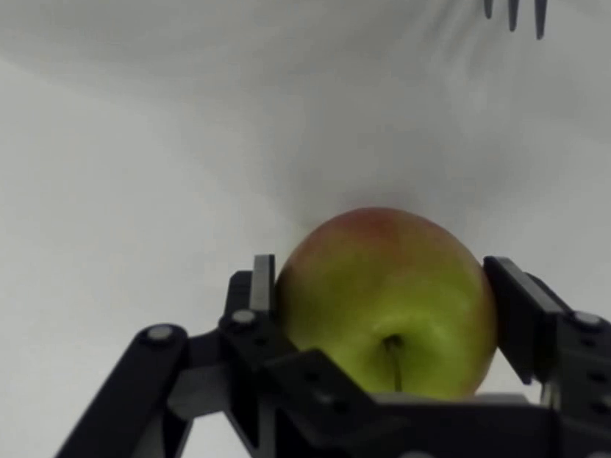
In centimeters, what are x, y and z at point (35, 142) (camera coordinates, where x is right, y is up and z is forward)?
(-9.7, 3.1, 17.5)

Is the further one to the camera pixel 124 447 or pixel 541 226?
pixel 541 226

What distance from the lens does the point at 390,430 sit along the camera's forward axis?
3.12 inches

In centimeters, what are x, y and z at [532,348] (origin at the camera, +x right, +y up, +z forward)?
(6.0, -3.2, 13.7)

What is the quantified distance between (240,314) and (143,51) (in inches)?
4.02

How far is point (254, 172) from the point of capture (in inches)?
7.21

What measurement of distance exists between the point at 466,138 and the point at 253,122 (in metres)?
0.08

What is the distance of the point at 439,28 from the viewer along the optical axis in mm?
174

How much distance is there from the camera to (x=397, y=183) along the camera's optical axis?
188 millimetres

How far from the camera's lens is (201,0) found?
16.5 centimetres

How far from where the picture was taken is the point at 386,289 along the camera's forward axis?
13.8 centimetres

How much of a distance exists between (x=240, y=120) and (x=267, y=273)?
0.195 ft

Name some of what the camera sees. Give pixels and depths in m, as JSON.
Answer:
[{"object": "red-and-green apple", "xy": [379, 279], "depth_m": 0.139}]

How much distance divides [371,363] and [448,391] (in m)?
0.02

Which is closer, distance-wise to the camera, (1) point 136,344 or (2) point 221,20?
(1) point 136,344

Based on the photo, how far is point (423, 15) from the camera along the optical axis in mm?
172

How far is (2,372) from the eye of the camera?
0.655ft

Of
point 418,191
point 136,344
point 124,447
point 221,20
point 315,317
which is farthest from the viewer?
point 418,191
